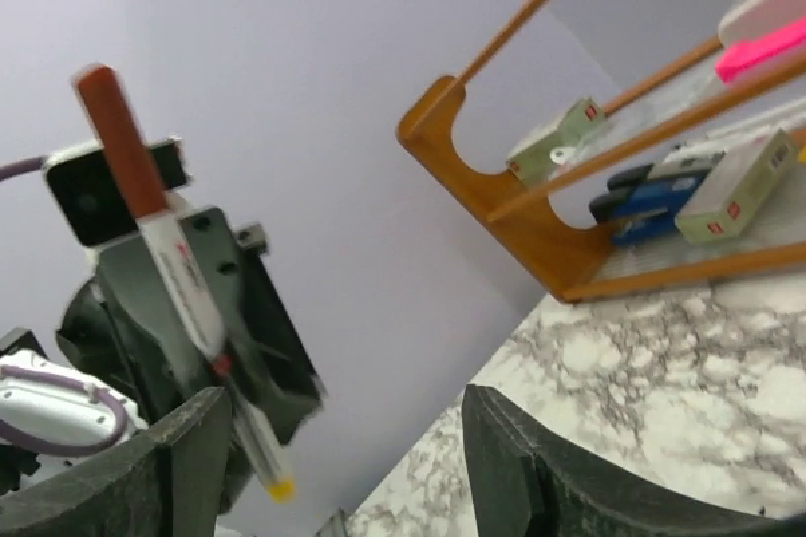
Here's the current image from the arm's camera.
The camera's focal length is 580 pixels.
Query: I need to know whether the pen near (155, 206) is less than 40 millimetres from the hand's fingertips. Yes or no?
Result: no
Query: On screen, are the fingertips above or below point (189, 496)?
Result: above
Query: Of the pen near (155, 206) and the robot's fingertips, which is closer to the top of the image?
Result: the pen near (155, 206)
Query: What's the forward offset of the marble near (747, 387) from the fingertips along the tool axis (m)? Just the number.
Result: 0.141
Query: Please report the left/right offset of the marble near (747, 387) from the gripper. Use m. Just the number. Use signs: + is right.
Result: 0.271
